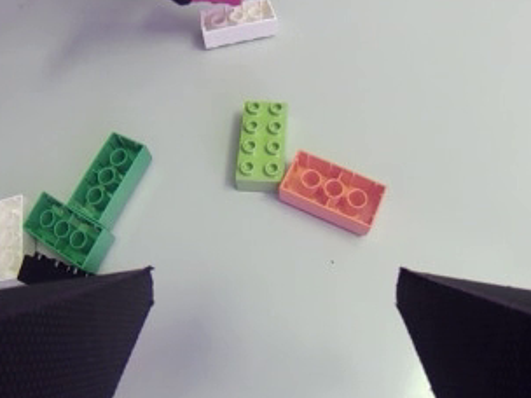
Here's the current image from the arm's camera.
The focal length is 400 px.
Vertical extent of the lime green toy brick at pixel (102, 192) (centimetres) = 2.3
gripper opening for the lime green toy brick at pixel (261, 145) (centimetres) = 3.0
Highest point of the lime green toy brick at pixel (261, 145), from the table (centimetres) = 2.3
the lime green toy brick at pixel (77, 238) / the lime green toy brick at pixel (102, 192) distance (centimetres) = 3.6
